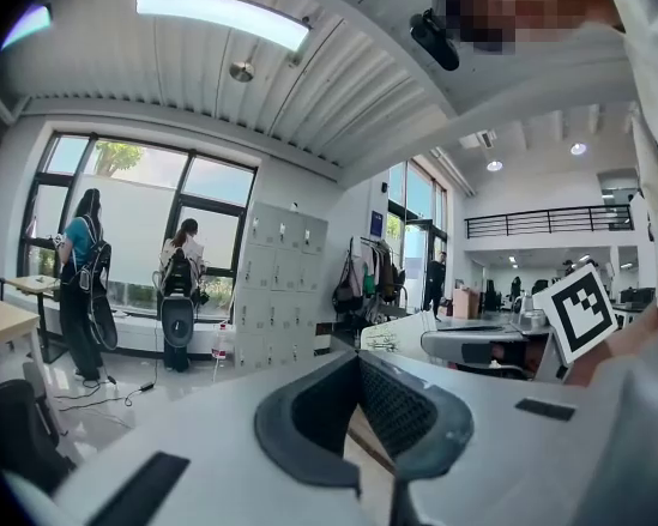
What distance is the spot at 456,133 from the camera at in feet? It's roughly 4.1 feet from the lens.
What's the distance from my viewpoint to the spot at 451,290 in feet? Around 17.0 feet.
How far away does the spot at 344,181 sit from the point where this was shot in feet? Around 8.9 feet.
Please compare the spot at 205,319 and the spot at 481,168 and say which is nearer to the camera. The spot at 205,319 is nearer.
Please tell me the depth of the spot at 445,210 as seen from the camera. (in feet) The camera is 18.5 feet from the spot at 445,210.
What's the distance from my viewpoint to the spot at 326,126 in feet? Somewhere near 6.3 feet.
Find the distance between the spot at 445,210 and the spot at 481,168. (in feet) Just about 8.3 feet.
